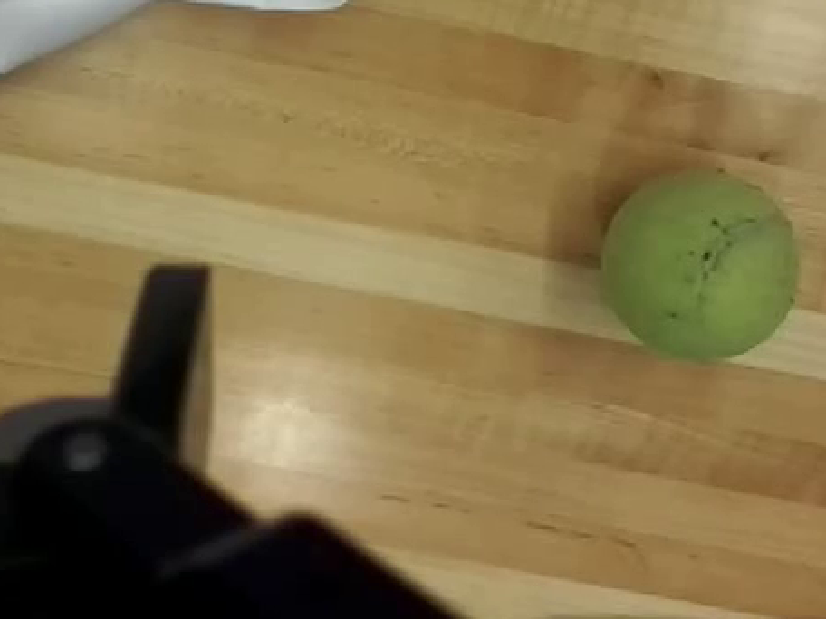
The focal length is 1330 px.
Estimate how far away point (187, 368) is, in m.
0.129
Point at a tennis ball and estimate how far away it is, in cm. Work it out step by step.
Location: (696, 274)
Edges: (602, 265), (797, 265)
Span in the image = 797 - 602 = 195 px
Actual span ≈ 6.4 cm
Depth = focal length × actual span / span in the image = 1330 × 6.4 / 195 = 43.7 cm
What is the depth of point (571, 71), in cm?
46.8
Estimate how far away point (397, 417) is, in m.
0.510
